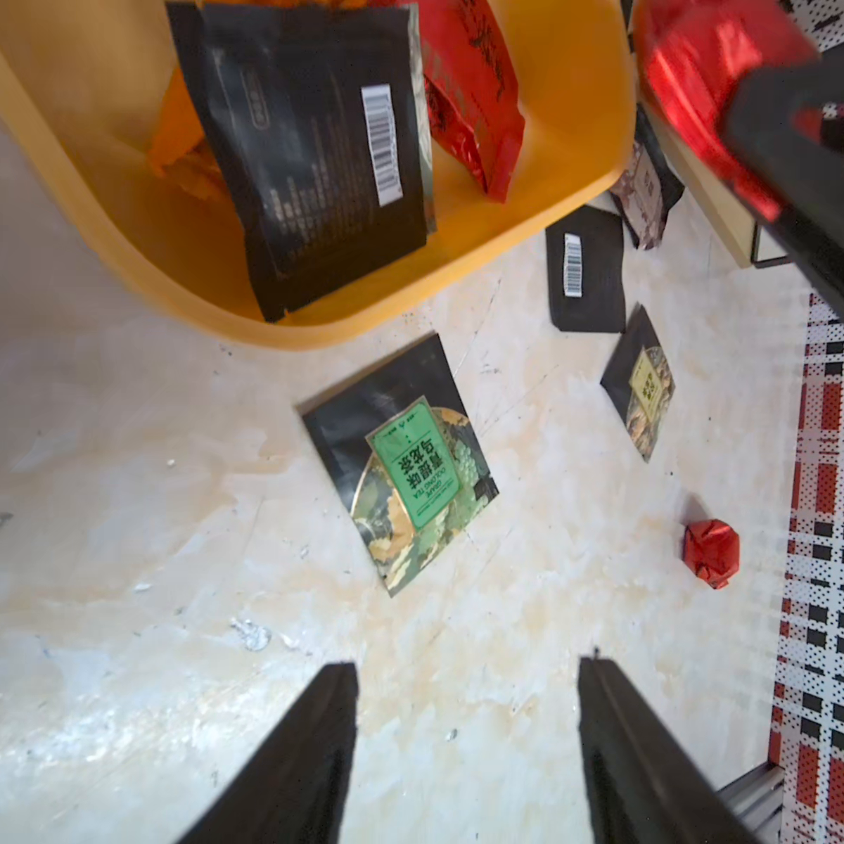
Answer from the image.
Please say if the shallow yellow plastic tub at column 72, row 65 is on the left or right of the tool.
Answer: My answer: left.
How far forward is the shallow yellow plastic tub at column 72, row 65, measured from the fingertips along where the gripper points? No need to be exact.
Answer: 11 cm more.
